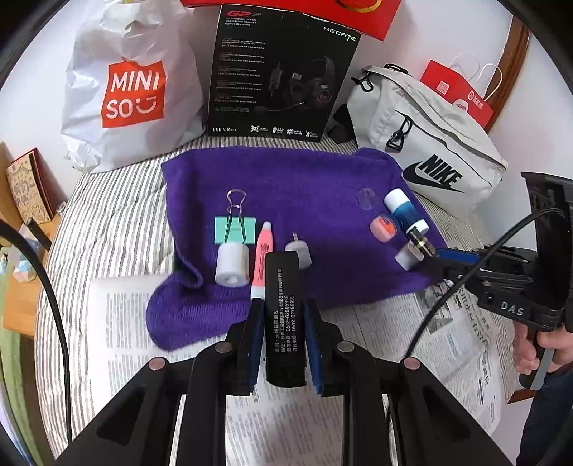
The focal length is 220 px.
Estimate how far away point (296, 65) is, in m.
0.24
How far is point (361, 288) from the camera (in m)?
0.20
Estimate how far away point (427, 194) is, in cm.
35.8
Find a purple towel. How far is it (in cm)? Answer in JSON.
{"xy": [305, 191], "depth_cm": 28.8}
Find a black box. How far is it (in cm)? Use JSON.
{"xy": [281, 65], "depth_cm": 24.1}
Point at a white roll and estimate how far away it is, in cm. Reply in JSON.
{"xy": [231, 274], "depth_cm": 17.8}
